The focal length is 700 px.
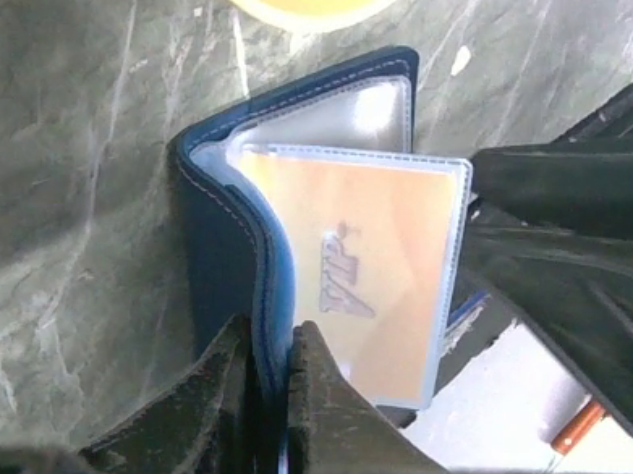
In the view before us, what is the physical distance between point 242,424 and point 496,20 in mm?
190

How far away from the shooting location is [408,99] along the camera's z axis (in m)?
0.218

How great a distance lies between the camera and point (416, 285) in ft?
0.585

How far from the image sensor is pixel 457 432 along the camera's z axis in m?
0.441

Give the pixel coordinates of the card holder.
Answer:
[214, 219]

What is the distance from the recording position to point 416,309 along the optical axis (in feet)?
0.593

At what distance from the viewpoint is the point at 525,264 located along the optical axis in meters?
0.175

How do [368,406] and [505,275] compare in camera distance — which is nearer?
[368,406]

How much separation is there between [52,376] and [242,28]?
96 millimetres

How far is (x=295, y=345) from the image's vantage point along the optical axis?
124 mm

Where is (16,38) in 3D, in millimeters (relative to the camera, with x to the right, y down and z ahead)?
(-54, -36, 125)

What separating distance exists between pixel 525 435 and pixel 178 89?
54.1 cm

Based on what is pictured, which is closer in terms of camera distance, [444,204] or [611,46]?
[444,204]

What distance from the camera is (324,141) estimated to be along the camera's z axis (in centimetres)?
19.6

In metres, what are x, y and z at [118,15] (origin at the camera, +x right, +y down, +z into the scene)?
(-0.039, -0.044, 0.138)

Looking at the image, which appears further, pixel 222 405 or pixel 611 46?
pixel 611 46

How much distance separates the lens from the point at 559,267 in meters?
0.172

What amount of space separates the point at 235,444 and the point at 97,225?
0.085 meters
